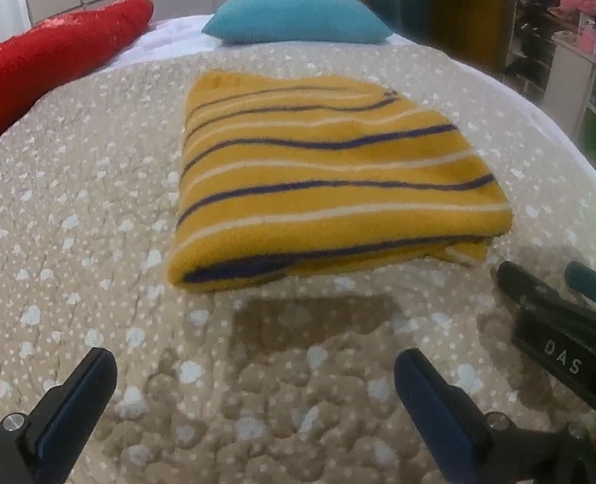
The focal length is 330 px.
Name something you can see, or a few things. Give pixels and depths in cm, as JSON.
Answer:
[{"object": "bedspread", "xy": [46, 227], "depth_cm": 22.6}, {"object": "folded garment", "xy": [329, 179], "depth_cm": 18.0}, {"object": "teal pillow", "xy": [298, 15], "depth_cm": 63.4}]

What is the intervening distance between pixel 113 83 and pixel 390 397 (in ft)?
1.932

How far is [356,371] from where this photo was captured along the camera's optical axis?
0.503 ft

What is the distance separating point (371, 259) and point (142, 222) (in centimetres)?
16.9

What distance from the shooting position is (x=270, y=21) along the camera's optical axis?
24.97 inches

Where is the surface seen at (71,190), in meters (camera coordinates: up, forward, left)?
(0.053, 0.262, 0.218)

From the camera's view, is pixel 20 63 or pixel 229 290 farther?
pixel 20 63

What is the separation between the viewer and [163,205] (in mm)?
242

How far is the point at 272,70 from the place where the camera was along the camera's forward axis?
0.474 meters

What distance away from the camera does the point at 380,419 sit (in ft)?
0.448

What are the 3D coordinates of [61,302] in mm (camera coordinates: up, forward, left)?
(-40, 174, 155)

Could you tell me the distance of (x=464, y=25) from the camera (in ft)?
6.789

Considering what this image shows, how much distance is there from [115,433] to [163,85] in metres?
0.500

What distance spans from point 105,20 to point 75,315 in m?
0.940

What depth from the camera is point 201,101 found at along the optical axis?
262 mm

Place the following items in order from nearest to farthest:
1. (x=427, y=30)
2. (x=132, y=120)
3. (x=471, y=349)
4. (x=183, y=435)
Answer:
(x=183, y=435) < (x=471, y=349) < (x=132, y=120) < (x=427, y=30)

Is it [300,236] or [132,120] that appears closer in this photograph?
[300,236]

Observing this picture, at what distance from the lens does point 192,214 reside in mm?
167
